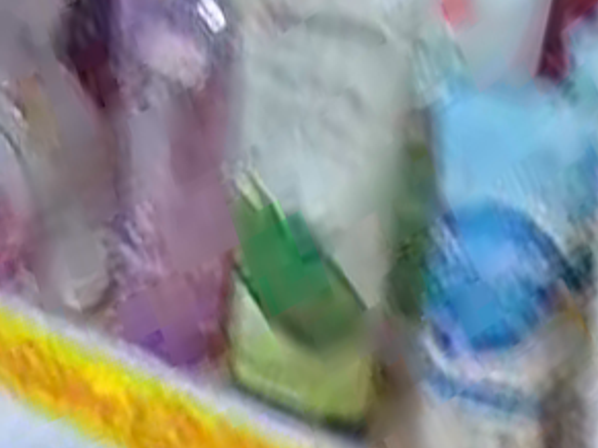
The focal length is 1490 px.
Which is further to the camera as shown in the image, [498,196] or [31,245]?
[31,245]

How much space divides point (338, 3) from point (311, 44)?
1.8 centimetres

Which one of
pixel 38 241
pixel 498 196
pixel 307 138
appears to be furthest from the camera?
pixel 38 241

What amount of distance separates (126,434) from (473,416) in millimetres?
129

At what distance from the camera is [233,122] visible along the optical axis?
1.562 ft

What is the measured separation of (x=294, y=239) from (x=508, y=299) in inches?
3.02

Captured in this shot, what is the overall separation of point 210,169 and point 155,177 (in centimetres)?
2.4

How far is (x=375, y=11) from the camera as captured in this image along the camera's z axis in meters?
0.437

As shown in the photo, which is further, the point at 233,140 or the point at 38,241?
the point at 38,241

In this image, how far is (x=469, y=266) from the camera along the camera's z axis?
43.2 cm

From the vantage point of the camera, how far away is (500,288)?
426 mm

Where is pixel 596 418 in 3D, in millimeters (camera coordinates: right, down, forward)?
(79, 52, 402)

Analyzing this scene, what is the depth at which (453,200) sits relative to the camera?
43.4 centimetres

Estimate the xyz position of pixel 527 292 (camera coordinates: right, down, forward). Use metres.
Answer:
(0.064, 0.019, 0.424)

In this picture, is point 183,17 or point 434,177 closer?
point 434,177

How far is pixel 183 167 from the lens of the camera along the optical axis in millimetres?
497

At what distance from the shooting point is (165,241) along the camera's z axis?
0.518m

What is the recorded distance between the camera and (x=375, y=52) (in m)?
0.447

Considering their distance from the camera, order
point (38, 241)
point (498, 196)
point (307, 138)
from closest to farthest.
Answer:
point (498, 196) < point (307, 138) < point (38, 241)

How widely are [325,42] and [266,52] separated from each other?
19 millimetres

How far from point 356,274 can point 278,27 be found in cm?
8.2

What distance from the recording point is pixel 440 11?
449 millimetres

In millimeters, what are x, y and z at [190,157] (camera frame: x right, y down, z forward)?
(-36, -22, 495)
